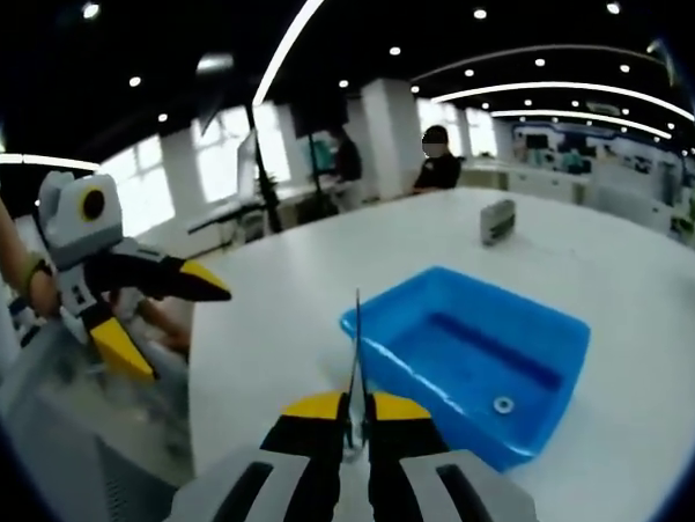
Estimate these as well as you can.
[request] If you measured straight from the spot at pixel column 473, row 134 to the blue container at column 479, row 348 with a ruler, what would you get, in cm?
[reply] 611
[request] Tell me the distance from the viewpoint to the blue container at column 479, row 348. Report lengths in cm.
[reply] 19
[request] in the picture how much farther away the spot at pixel column 183, row 124 is than the spot at pixel column 305, row 336
Report lengths in cm.
[reply] 267
[request] Is the separation between the spot at pixel column 408, row 119 and the camera under 740 cm? (Y/N)
[reply] Y
[request] How much farther away does the spot at pixel column 459, row 117 sit than the spot at pixel column 496, row 362, in cm?
[reply] 439
[request] What distance is the spot at pixel column 547, row 278 from the camera at, in cm?
[reply] 27
